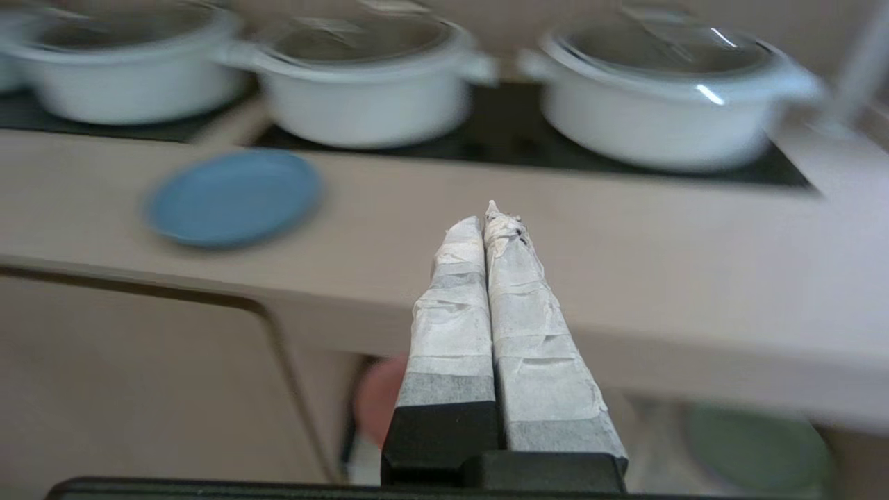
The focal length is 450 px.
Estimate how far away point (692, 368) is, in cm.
42.2
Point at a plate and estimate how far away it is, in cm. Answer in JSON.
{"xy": [234, 197], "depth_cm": 57.1}
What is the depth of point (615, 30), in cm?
74.6
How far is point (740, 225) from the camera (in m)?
0.538
